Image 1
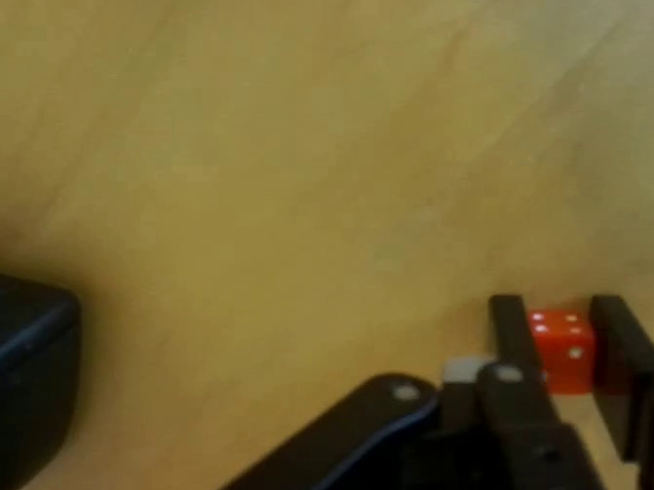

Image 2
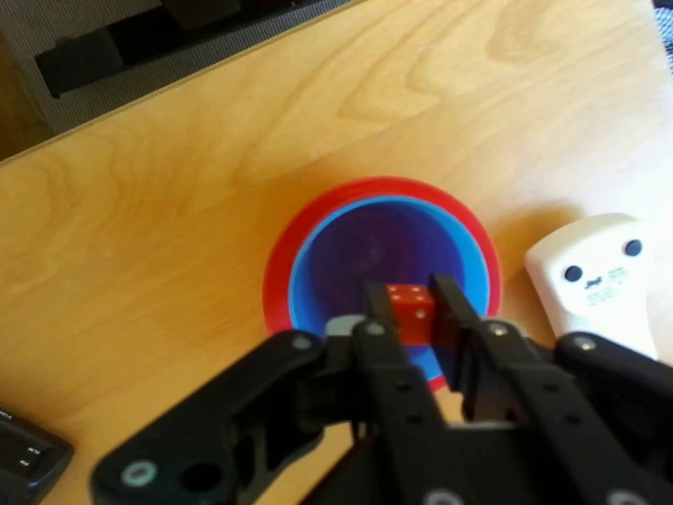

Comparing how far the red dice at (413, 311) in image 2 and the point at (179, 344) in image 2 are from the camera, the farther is the point at (179, 344) in image 2.
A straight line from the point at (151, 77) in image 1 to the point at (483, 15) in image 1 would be 7.4 centimeters long.
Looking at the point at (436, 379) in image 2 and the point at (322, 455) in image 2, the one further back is the point at (322, 455) in image 2.
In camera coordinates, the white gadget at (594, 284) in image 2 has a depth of 27.3 centimeters.
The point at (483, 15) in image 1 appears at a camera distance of 14.9 centimeters.
